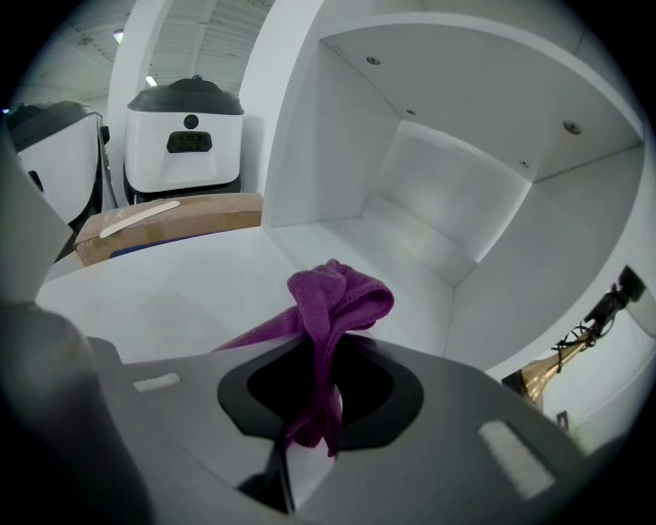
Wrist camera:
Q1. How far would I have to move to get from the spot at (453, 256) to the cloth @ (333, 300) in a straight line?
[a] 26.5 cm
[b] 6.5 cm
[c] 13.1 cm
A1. [a]

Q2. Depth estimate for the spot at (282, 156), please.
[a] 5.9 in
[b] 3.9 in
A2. [a]

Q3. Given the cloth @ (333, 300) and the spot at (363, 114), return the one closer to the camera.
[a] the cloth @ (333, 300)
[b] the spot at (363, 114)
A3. [a]

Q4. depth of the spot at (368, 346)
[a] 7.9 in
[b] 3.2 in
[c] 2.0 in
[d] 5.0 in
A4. [b]

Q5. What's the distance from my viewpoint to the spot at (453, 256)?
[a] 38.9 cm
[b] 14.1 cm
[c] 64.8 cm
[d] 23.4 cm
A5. [d]

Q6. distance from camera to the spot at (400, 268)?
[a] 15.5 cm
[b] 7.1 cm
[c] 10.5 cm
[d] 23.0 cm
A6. [d]

